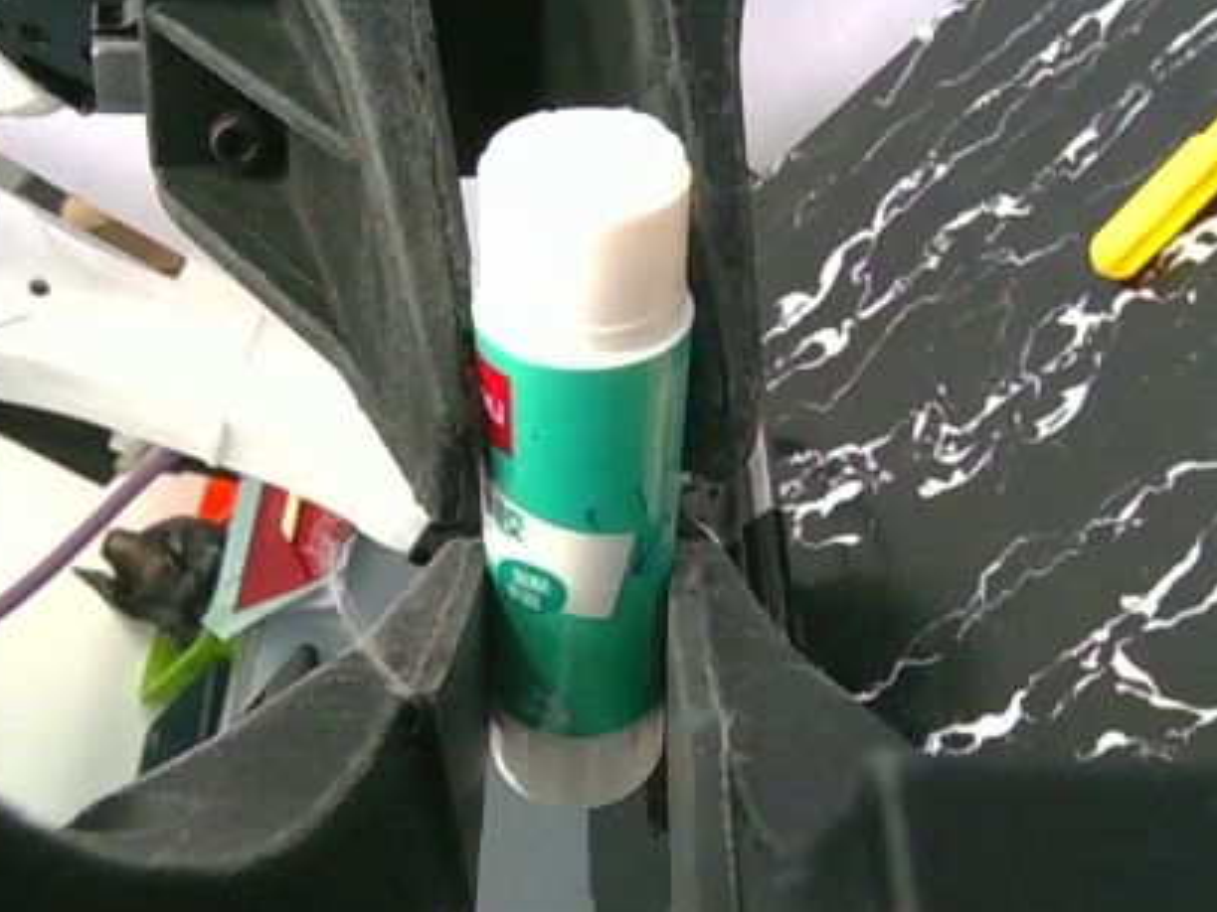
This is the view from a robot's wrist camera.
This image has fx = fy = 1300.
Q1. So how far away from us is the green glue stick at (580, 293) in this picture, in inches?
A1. Roughly 4.1 inches.

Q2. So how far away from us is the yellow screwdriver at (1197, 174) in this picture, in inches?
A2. Roughly 17.7 inches.

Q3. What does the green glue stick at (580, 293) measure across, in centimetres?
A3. Roughly 1.7 centimetres.

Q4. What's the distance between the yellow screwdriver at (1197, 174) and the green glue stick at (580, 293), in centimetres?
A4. Roughly 40.4 centimetres.

